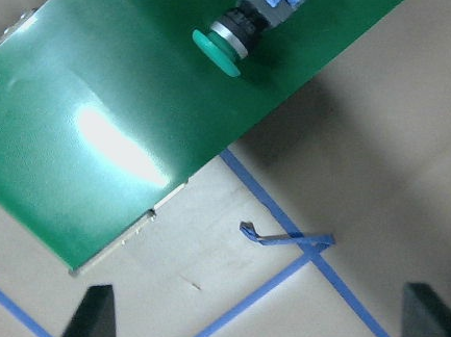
The button located at x=257, y=22 lies ahead of the gripper tips, along the gripper axis, by 0.162 m.
In the tool frame, the up-or-down offset from the tool line to the button located at x=257, y=22 is 0.102 m up.
